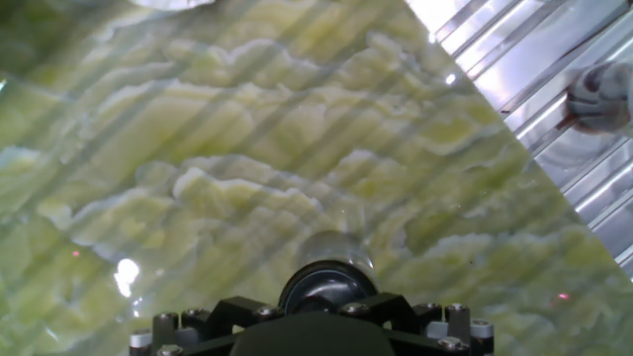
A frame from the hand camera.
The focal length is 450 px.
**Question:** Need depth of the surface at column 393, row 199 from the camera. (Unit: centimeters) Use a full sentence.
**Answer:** From the lens, the surface at column 393, row 199 is about 36.6 cm away.

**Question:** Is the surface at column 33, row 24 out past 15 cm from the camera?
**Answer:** yes

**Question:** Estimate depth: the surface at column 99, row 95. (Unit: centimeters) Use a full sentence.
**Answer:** In this image, the depth of the surface at column 99, row 95 is roughly 35.7 cm.

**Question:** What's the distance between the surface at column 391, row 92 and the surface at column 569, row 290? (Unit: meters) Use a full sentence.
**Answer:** Between the surface at column 391, row 92 and the surface at column 569, row 290, the distance is 0.223 m.

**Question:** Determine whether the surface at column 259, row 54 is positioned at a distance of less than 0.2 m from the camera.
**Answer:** no

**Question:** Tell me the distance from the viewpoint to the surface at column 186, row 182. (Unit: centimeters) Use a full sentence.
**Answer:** The distance between the lens and the surface at column 186, row 182 is 36.6 cm.

